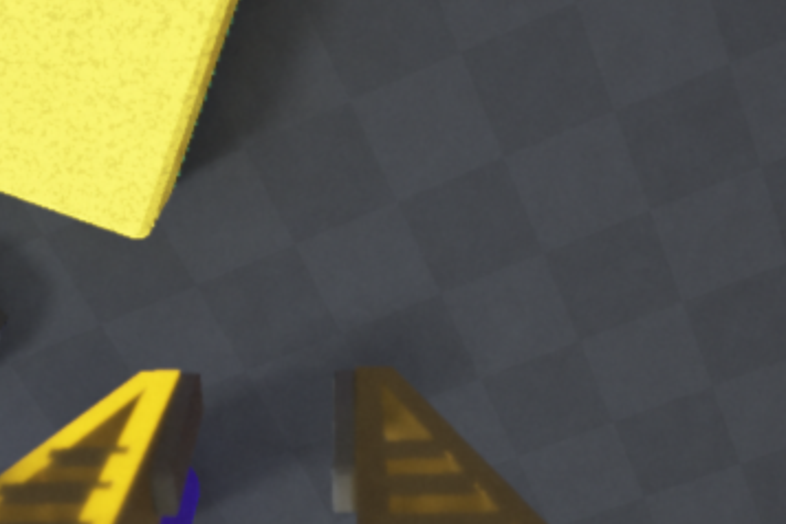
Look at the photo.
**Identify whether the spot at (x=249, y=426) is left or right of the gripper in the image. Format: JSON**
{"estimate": "left"}

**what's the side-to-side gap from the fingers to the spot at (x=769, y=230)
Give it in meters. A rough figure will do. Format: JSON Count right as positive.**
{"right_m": 0.12}

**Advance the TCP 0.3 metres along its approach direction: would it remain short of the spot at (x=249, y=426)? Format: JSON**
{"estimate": false}

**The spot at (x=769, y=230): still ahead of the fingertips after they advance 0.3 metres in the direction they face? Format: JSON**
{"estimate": false}

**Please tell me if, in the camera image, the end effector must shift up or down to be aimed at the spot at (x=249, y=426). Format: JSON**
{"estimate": "down"}

